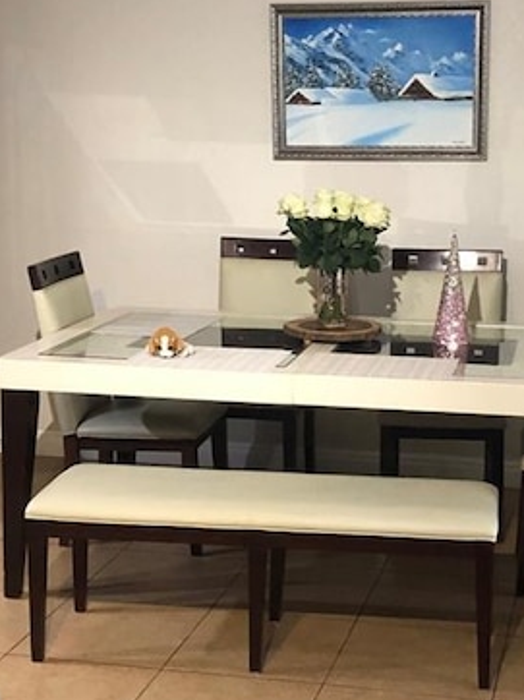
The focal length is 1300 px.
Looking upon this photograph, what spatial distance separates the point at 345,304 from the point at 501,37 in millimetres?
1198

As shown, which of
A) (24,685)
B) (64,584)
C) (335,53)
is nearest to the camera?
(24,685)

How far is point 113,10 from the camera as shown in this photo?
496 cm

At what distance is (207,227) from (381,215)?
1360mm

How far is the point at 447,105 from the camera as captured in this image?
15.3 feet

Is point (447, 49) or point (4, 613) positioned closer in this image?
point (4, 613)

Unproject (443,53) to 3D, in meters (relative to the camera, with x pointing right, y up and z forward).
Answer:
(0.65, 1.06, 4.63)

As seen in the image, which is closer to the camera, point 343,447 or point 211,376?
point 211,376

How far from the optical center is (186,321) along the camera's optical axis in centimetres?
420

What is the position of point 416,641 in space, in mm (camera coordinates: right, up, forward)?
(424, -797, 3531)

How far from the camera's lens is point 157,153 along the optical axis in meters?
5.02

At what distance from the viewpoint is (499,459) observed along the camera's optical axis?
4.23 metres

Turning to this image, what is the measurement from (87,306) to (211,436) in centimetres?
60

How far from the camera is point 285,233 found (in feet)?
16.0

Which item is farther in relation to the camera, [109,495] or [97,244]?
[97,244]

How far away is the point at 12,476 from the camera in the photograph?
3.70 m

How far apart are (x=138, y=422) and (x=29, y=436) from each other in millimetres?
475

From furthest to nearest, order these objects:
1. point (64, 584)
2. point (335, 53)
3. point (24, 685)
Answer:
point (335, 53) → point (64, 584) → point (24, 685)

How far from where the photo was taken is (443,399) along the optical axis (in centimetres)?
330

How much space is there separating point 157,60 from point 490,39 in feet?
4.09

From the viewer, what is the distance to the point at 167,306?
5089 mm

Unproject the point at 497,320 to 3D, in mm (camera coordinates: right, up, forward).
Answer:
(789, 100, 4318)

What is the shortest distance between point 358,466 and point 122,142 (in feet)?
5.04
